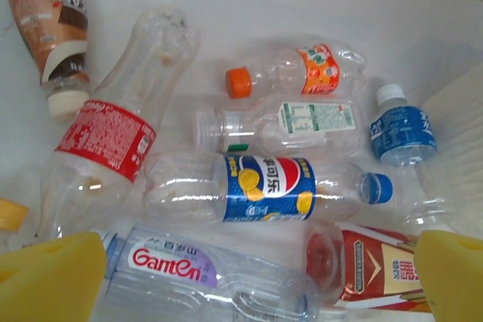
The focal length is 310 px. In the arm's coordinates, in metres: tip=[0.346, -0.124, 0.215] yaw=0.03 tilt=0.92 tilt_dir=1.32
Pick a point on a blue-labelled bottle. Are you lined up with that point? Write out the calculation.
Blue-labelled bottle: at (403, 141)
Where the gripper would land, going straight down: (190, 261)
Offset right in the image ≈ 0.204 m
Offset up in the image ≈ 0.113 m
Image right, in the arm's axes = (cos(yaw), sin(yaw)) = (cos(0.03), sin(0.03)) = (1.000, 0.030)
Image up, in the arm's axes = (-sin(yaw), cos(yaw)) = (-0.030, 1.000)
Move = offset right × image right + offset up × image up = 0.204 × (1.000, 0.030) + 0.113 × (-0.030, 1.000) = (0.201, 0.119) m
Goal = tip + move = (0.346, -0.124) + (0.201, 0.119) = (0.547, -0.005) m
Length of the move = √(0.201² + 0.119²) = 0.234 m
Lined up (within 0.02 m)? 0.234 ≥ 0.02, so no
